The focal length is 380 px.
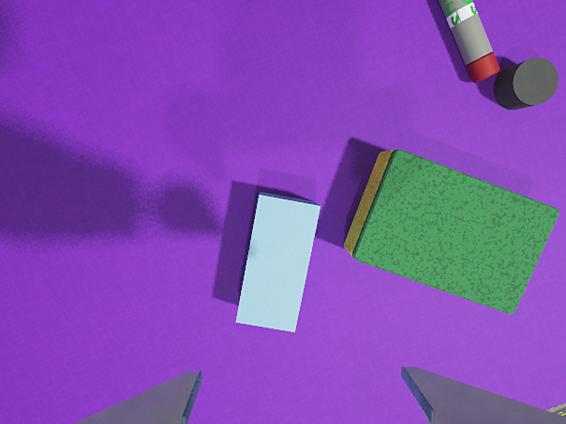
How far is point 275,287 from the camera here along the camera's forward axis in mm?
237

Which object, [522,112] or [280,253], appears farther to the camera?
[522,112]

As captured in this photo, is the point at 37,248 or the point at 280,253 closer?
the point at 280,253

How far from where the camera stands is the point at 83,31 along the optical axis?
0.793ft

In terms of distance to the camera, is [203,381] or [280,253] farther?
[203,381]

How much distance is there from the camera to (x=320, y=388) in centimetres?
27.7

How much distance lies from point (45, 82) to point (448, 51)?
26.6cm

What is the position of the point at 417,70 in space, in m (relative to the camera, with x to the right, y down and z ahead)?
(0.090, -0.094, 0.252)

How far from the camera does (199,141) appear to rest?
9.94 inches

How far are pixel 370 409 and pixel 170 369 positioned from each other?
15.2 centimetres

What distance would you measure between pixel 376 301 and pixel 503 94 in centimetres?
16.3

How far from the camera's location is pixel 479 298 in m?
0.237

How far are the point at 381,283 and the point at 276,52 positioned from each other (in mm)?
174

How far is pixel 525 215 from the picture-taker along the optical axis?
0.232 m

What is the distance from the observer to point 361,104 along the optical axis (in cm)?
25.4

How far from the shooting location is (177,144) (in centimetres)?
25.2

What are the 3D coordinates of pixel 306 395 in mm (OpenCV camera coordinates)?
(18, 136, 277)
